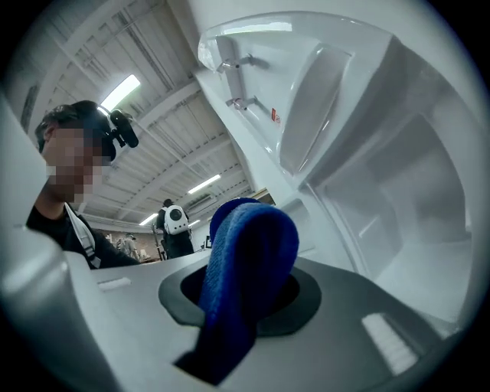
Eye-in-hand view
**Is distance camera to the spot at (158, 183) smaller than 4 m? Return a boolean.**
True

**Give an estimate of the distance between the spot at (169, 187) and the spot at (182, 161). Use metres. Round it.**
The distance is about 1.3 m.

**Is distance camera to the spot at (187, 128) smaller than 1 m? Return a boolean.**
False

**How far is the spot at (159, 110) from me, looking through this camera (metres)? Round it.**
The depth is 1.4 m.

